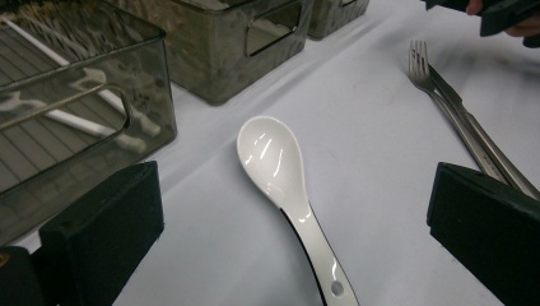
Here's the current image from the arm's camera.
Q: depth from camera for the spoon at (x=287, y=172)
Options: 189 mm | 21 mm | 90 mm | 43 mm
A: 189 mm
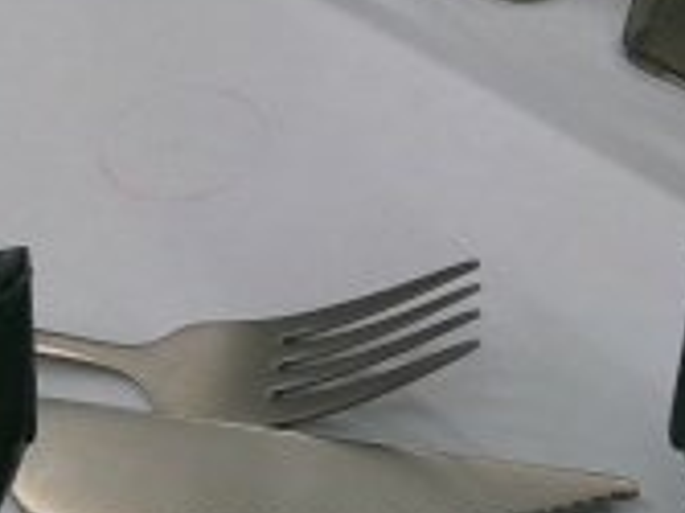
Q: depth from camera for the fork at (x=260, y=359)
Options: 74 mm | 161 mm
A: 161 mm
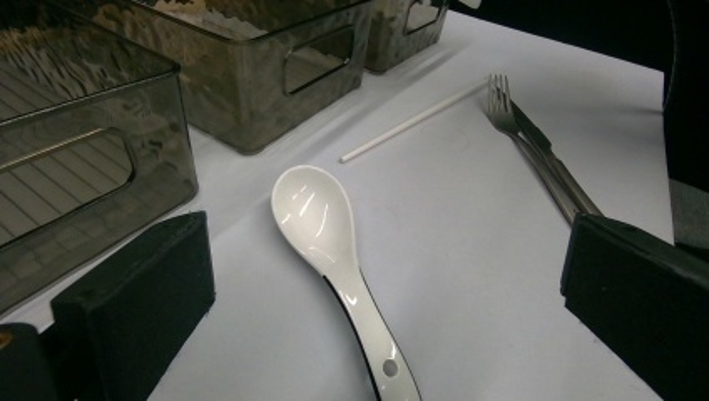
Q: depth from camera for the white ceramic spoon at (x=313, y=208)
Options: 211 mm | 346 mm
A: 211 mm
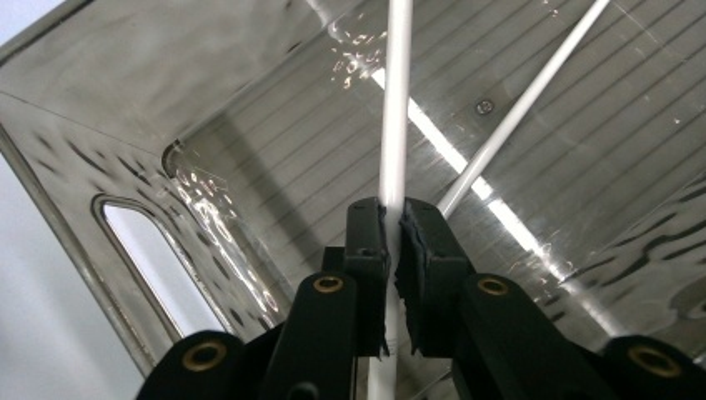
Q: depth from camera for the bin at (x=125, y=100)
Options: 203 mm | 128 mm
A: 128 mm
